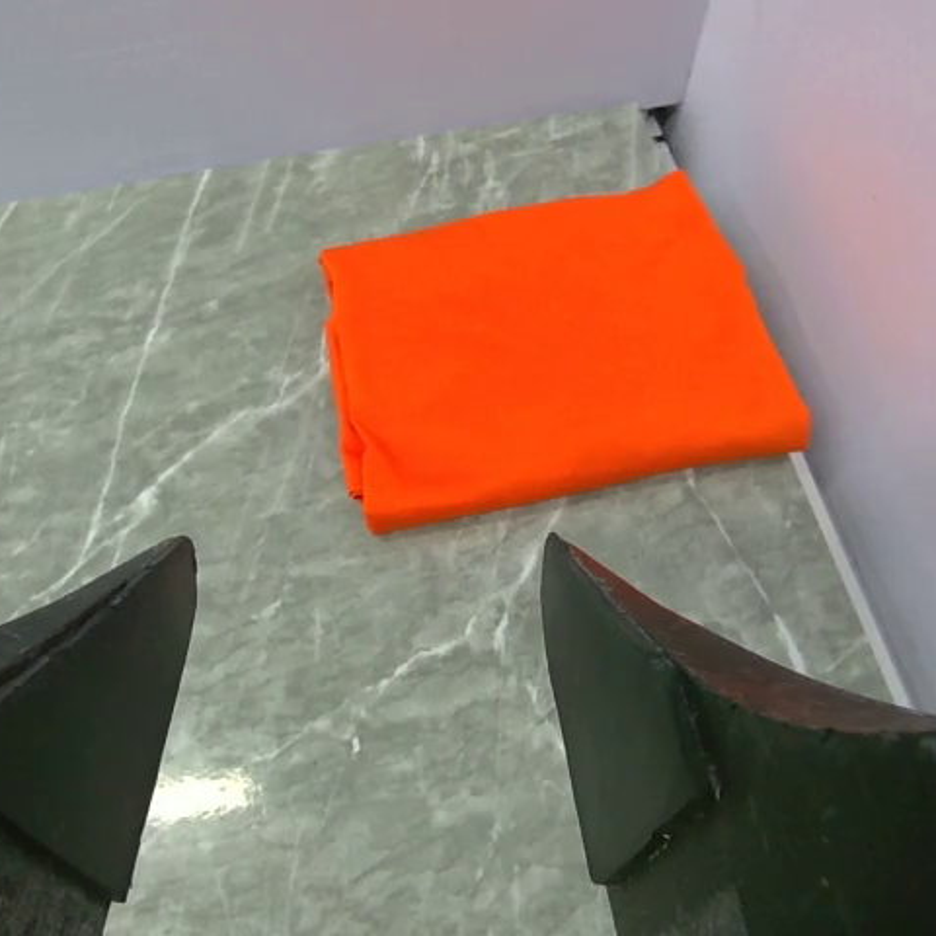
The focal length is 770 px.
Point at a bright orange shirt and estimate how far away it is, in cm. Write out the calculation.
Position in the image: (552, 373)
Edges: (334, 391), (757, 307)
Apparent span = √((757 − 334)² + (391 − 307)²) = 431 px
Actual span ≈ 25.0 cm
Depth = focal length × actual span ÷ apparent span = 770 × 25.0 ÷ 431 = 44.7 cm
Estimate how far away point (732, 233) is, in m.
0.52
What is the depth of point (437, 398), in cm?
43.3
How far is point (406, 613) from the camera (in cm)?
40.4
